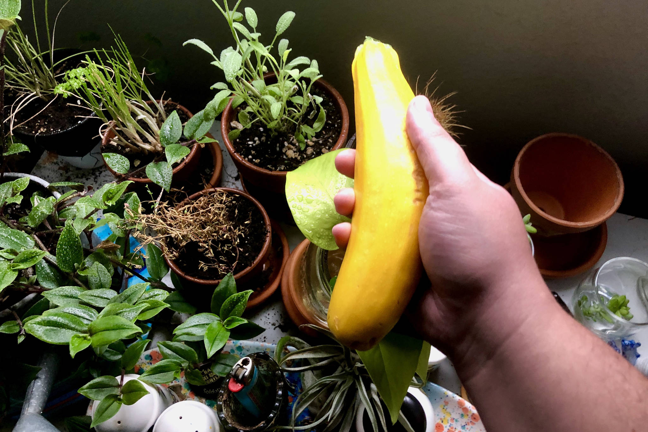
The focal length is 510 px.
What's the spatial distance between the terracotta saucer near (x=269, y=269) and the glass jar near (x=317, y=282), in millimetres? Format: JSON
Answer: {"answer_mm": 71}
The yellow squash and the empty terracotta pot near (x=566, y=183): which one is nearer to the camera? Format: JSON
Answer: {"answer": "yellow squash"}
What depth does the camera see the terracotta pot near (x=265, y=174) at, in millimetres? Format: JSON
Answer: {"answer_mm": 506}
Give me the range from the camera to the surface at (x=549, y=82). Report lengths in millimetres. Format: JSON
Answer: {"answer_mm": 543}
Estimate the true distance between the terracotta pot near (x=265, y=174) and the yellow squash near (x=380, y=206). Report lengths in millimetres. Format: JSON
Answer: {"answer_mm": 188}
